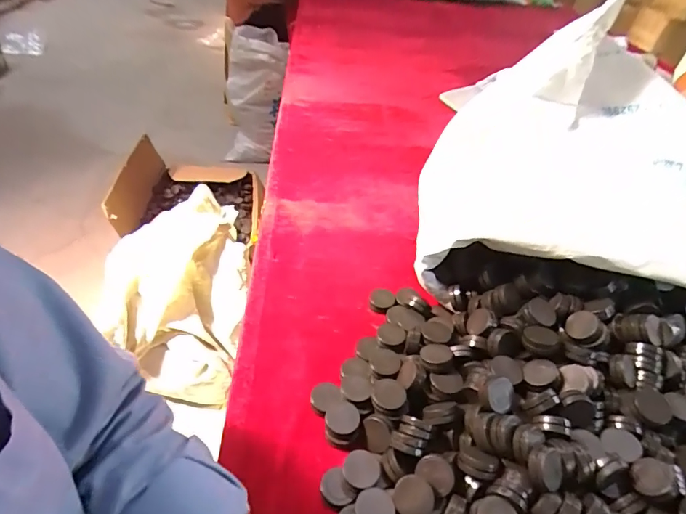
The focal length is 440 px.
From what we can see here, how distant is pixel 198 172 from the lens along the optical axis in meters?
1.645

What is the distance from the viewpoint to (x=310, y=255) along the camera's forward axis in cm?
63.3

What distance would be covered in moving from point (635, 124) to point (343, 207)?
47.2 centimetres

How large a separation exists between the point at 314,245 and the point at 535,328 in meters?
0.321

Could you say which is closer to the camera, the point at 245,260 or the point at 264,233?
the point at 264,233

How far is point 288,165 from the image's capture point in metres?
0.793

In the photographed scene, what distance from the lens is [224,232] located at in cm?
114.3

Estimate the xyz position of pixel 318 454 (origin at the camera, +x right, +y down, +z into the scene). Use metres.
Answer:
(-0.023, 0.186, 0.411)

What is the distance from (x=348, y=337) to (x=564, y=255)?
0.258 meters

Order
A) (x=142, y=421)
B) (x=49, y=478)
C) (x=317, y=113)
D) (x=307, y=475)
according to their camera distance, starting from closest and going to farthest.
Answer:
(x=49, y=478) → (x=142, y=421) → (x=307, y=475) → (x=317, y=113)

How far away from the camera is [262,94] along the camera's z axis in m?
1.907

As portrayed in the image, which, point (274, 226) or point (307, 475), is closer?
point (307, 475)

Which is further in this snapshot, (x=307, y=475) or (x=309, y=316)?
(x=309, y=316)

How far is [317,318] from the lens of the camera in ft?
1.789

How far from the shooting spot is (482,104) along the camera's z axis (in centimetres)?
67.9

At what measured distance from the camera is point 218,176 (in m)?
1.593

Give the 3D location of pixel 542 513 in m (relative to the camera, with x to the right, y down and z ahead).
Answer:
(0.165, 0.212, 0.361)

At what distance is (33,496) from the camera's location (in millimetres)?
231

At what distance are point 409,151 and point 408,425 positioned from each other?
55.8 cm

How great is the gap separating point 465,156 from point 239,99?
59.22 inches

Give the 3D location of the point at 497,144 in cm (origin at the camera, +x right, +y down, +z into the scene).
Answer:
(23.5, -17.2, 66.6)

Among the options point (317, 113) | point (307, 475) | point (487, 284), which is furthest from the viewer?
point (317, 113)

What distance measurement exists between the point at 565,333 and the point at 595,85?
15.87 inches
